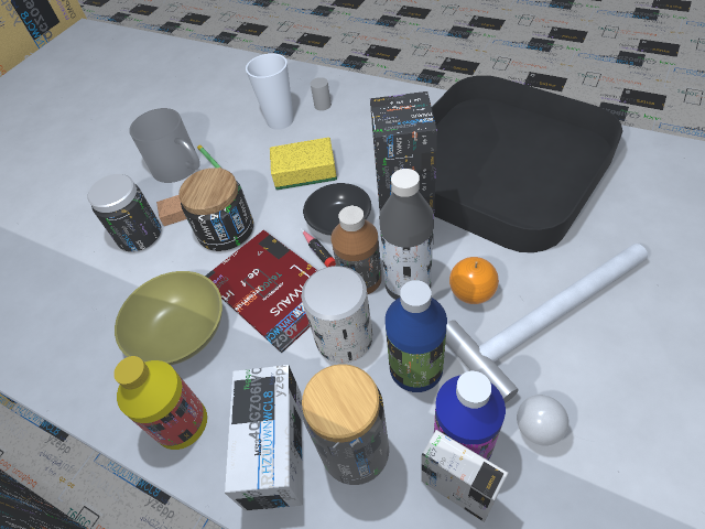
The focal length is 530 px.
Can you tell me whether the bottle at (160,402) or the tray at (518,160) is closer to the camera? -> bottle
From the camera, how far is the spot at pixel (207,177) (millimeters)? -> 746
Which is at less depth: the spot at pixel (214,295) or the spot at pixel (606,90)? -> spot at pixel (214,295)
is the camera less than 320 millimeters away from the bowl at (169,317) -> No.
